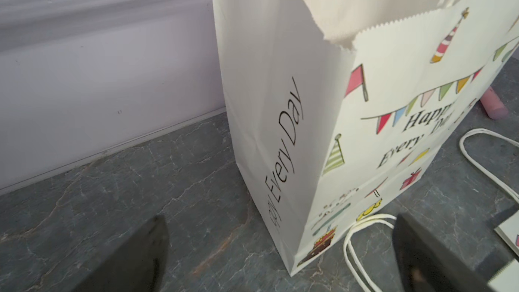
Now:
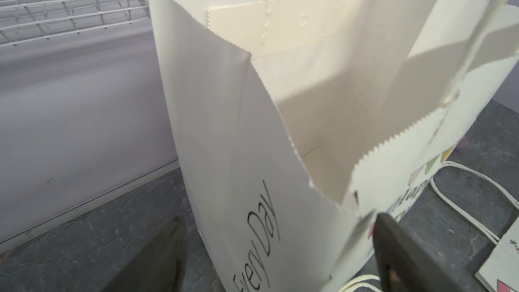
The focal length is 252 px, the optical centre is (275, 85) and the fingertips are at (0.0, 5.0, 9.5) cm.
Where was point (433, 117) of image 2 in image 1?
[434, 18]
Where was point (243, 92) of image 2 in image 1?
[280, 5]
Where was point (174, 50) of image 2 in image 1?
out of view
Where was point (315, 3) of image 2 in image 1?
out of view
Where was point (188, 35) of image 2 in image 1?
out of view
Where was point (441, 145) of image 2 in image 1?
[455, 69]
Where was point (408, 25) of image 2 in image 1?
out of view
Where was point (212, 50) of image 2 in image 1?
out of view
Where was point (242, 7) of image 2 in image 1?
out of view
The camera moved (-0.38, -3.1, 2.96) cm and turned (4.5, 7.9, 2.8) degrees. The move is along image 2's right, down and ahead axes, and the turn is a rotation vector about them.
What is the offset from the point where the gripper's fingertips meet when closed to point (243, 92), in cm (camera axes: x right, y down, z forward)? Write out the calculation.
Same point in image 1: (280, 5)
Lens distortion: small, but non-square pixels can throw off triangulation
Depth by eye ≈ 9.9 cm
Right of the camera = (x - centre x) * depth / focal length = (243 - 275) * 9.9 / 252 = -1.3 cm
Down from the camera = (y - centre y) * depth / focal length = (92 - 85) * 9.9 / 252 = 0.3 cm
From the fingertips = (right, down, depth) - fingertips = (-1.3, 0.3, 9.9) - (0.0, 5.0, 9.5) = (-1.3, -4.7, 0.4) cm
Between the fingers? no
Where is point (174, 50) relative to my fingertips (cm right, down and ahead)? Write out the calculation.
Same point in image 1: out of view, so can't triangulate
Depth by eye ≈ 13.4 cm
Right of the camera = (x - centre x) * depth / focal length = (174 - 275) * 13.4 / 252 = -5.4 cm
Down from the camera = (y - centre y) * depth / focal length = (50 - 85) * 13.4 / 252 = -1.9 cm
From the fingertips = (right, down, depth) - fingertips = (-5.4, -1.9, 13.4) - (0.0, 5.0, 9.5) = (-5.4, -6.9, 3.9) cm
Between the fingers? no
